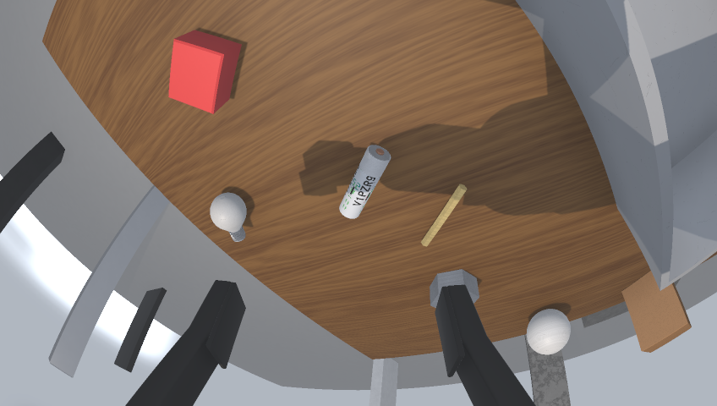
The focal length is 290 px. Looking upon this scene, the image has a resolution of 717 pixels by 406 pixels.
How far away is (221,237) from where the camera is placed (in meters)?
0.24

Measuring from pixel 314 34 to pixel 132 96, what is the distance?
139 millimetres

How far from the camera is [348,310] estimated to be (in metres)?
0.31

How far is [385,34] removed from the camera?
123 mm

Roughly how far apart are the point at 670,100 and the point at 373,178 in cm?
20.9

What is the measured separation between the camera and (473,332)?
95 mm

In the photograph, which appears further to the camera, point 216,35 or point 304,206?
point 304,206

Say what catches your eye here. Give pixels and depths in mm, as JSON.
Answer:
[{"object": "bulb", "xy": [229, 215], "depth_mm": 187}, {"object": "block", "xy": [203, 70], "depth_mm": 120}, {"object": "battery", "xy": [364, 181], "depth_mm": 167}, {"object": "box", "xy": [655, 312], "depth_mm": 195}, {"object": "ball", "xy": [548, 331], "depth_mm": 248}, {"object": "nut", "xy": [453, 279], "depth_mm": 234}]

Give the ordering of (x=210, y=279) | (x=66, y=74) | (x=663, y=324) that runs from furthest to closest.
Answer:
1. (x=210, y=279)
2. (x=663, y=324)
3. (x=66, y=74)

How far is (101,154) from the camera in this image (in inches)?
51.89

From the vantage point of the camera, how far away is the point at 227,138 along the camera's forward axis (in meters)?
0.17

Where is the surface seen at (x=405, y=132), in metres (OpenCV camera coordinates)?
(0.026, -0.039, 0.158)

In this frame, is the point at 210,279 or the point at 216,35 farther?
the point at 210,279

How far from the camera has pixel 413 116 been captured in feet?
0.50

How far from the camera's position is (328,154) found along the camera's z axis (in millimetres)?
174

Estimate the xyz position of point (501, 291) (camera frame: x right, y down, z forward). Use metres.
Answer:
(0.142, 0.088, 0.260)

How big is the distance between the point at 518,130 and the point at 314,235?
0.534ft

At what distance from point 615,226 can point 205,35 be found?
0.33 m
